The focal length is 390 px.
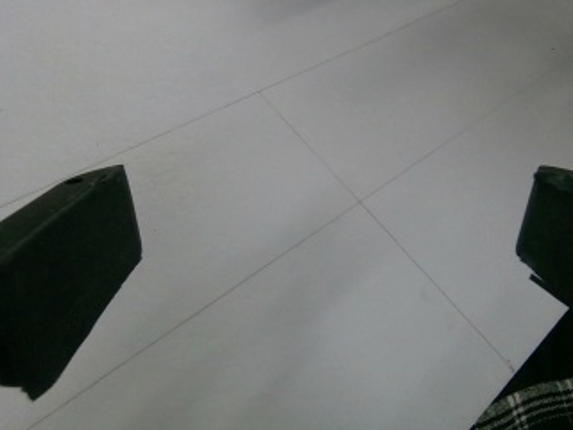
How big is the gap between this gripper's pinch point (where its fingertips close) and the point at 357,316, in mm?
90

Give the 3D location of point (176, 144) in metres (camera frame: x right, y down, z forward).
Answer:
(-0.059, -0.038, 0.210)

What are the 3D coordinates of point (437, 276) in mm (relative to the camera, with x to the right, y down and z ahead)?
(76, 31, 192)

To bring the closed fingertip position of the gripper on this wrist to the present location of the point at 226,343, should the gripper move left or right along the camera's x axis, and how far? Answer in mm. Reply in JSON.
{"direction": "left", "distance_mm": 34}

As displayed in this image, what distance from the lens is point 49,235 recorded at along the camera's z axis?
0.210ft

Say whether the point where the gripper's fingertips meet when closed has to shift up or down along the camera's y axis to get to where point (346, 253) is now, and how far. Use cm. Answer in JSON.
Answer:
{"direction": "down", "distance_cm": 2.4}

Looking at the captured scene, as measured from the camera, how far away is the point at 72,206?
6.9 cm

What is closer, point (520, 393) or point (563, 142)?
point (520, 393)

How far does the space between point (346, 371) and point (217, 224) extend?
9.0 cm

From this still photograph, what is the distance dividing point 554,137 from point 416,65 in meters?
0.10

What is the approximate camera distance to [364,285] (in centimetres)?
18.5

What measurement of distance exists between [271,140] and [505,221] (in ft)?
0.46

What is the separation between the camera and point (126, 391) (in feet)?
0.50

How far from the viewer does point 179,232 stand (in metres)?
0.19

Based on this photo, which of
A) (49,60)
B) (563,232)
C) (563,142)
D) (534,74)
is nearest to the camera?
(563,232)

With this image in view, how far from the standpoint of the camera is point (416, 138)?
0.23 meters

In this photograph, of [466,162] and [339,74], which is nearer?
[466,162]

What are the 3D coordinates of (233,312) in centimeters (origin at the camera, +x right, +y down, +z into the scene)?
(-2.3, 4.3, 17.2)

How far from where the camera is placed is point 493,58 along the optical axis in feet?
0.92

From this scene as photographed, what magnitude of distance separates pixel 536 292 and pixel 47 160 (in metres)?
0.26

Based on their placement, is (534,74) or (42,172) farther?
(534,74)

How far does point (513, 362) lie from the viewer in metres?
0.18

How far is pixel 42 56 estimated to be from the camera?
22.8 centimetres

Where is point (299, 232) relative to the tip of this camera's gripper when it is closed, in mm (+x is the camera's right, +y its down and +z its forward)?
(-2, 13, 87)

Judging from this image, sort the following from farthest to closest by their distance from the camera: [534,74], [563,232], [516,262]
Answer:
1. [534,74]
2. [516,262]
3. [563,232]

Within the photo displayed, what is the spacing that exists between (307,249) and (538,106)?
0.666 ft

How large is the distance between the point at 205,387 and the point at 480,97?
9.65 inches
